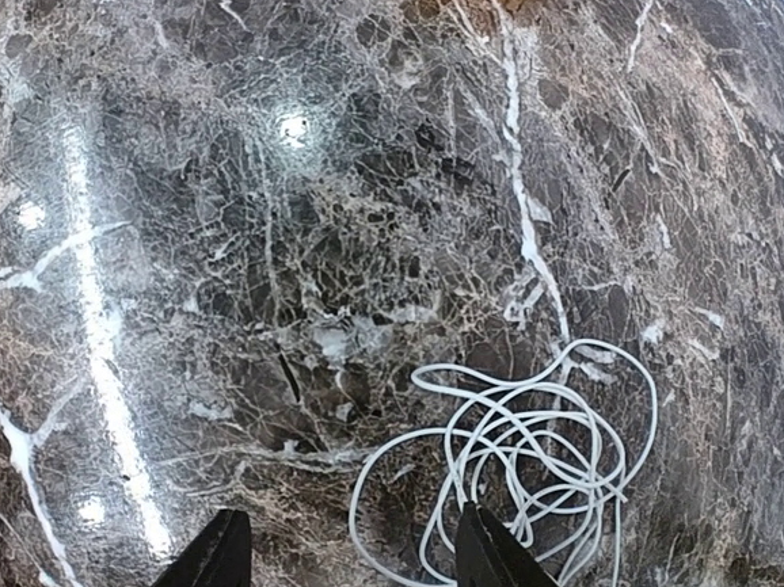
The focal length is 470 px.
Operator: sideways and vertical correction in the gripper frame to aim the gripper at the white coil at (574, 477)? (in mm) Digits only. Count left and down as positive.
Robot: [-88, 47]
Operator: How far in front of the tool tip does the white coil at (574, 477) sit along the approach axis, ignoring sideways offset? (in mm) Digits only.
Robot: 53
